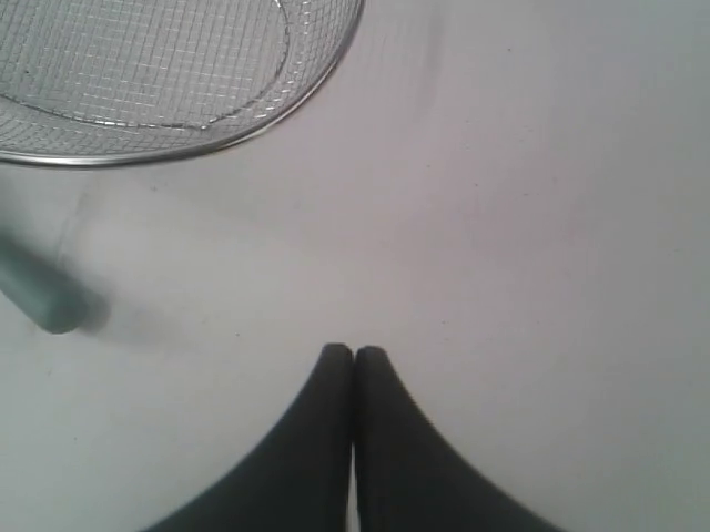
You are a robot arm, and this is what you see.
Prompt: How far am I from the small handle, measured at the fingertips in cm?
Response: 23.4 centimetres away.

